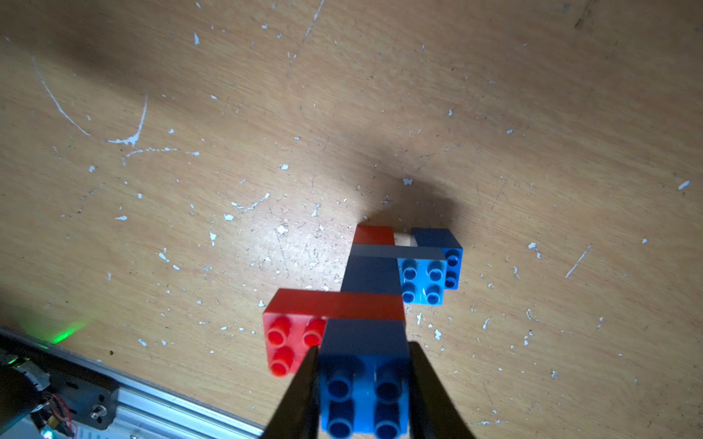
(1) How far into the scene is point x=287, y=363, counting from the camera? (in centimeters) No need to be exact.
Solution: Around 10 centimeters.
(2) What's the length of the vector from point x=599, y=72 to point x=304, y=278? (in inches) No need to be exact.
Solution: Looks like 11 inches.
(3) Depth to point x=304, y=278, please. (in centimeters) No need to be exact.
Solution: Looks like 23 centimeters.
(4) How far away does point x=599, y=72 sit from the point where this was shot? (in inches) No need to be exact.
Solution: Depth: 7 inches.
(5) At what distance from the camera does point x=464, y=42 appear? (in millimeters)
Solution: 173 millimeters, roughly.
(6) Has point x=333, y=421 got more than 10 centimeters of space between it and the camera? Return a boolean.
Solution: False
